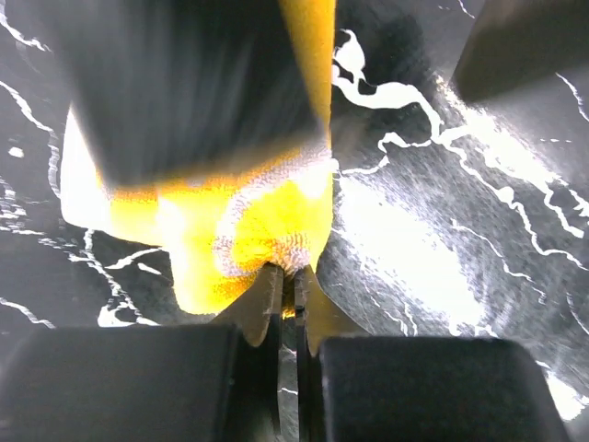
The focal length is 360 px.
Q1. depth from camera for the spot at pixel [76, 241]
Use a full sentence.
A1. The z-distance from the camera to the spot at pixel [76, 241] is 181 mm.

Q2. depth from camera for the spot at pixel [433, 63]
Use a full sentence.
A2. The z-distance from the camera to the spot at pixel [433, 63] is 166 mm.

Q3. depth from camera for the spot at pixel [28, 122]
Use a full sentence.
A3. The z-distance from the camera to the spot at pixel [28, 122] is 178 mm.

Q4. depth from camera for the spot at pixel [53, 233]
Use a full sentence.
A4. The z-distance from the camera to the spot at pixel [53, 233] is 181 mm.

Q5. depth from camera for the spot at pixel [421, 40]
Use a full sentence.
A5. The z-distance from the camera to the spot at pixel [421, 40] is 165 mm.

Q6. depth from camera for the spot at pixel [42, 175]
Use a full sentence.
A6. The z-distance from the camera to the spot at pixel [42, 175] is 179 mm.

